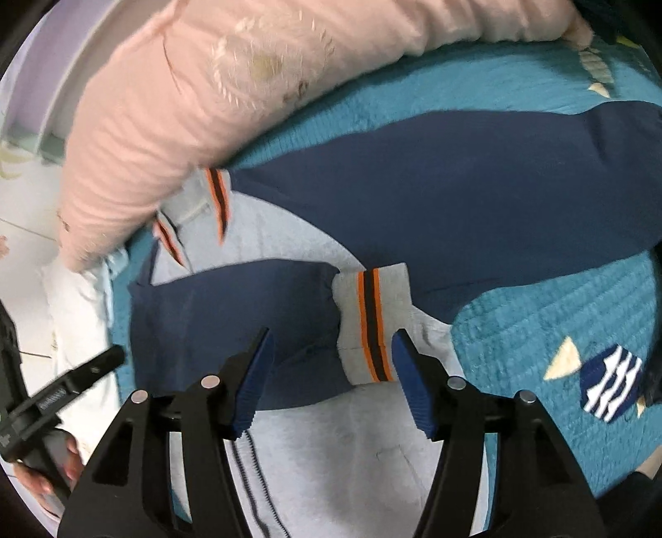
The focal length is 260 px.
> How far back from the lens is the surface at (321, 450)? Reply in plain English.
The distance between the lens and the surface at (321, 450) is 22.4 centimetres.
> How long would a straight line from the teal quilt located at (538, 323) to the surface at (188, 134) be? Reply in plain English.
Between the teal quilt located at (538, 323) and the surface at (188, 134), the distance is 43.1 centimetres.
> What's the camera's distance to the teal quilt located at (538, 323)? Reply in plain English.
The camera sees the teal quilt located at (538, 323) at a depth of 17.8 centimetres.
